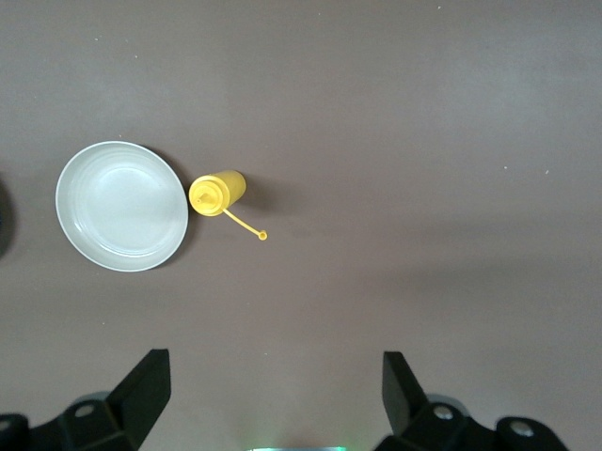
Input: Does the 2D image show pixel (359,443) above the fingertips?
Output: No.
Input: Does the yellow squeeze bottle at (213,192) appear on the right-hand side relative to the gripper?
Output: No.
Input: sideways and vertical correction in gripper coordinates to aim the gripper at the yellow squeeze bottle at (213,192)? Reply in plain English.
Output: To line the gripper up with the yellow squeeze bottle at (213,192) in its own frame, it should move 88 millimetres to the left and 70 millimetres up.
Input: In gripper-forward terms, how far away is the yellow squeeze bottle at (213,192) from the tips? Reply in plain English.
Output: The fingertips would draw level with the yellow squeeze bottle at (213,192) after a forward move of 258 millimetres.
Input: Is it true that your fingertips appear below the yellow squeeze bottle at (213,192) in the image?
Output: Yes.
